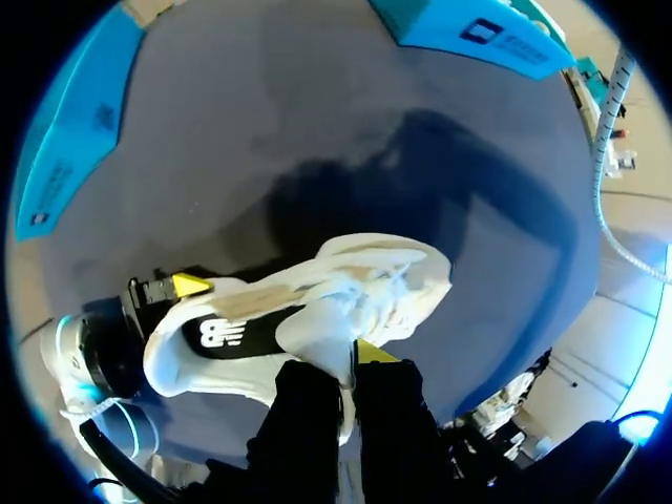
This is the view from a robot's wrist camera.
deeper of the spot at pixel x=334, y=369 and the spot at pixel x=230, y=106: The spot at pixel x=230, y=106
range the spot at pixel x=357, y=104 to the spot at pixel x=230, y=106: 141 mm
the spot at pixel x=357, y=104 distance to camera: 197 mm
shallower of the spot at pixel x=483, y=421 and the spot at pixel x=287, y=126: The spot at pixel x=287, y=126
the spot at pixel x=216, y=186–the spot at pixel x=269, y=165 distance: 60 mm
distance the spot at pixel x=287, y=126 to the spot at pixel x=334, y=369: 217 mm
the spot at pixel x=216, y=186 depth estimate: 189 mm
